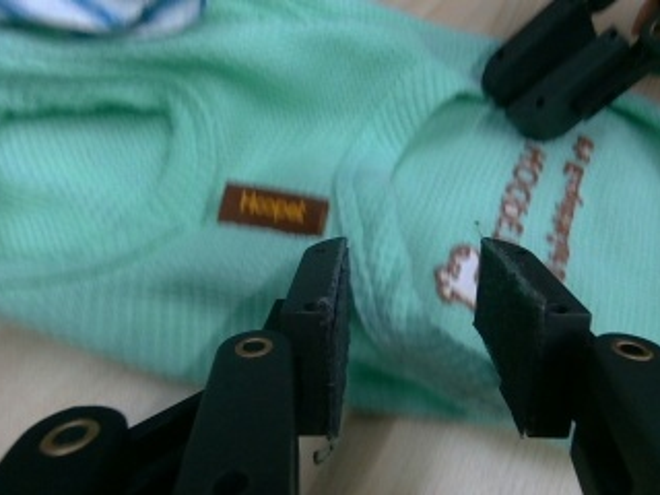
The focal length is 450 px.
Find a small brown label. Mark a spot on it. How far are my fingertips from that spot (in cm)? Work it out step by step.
Where the fingertips would meet: at (413, 277), depth ≈ 11.4 cm
Small brown label: at (258, 207), depth ≈ 11.8 cm
Forward = object depth - fingertip depth = 11.8 - 11.4 = 0.4 cm
Right of the fingertips ≈ -4.0 cm
Down from the fingertips ≈ -1.8 cm
Distance = √(forward² + right² + down²) = √(0.4² + (-4.0)² + (-1.8)²) = 4.4 cm
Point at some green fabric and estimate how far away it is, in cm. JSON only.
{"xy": [312, 97], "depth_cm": 14.2}
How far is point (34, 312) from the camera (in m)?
0.093
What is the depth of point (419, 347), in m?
0.097
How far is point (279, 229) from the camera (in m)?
0.116
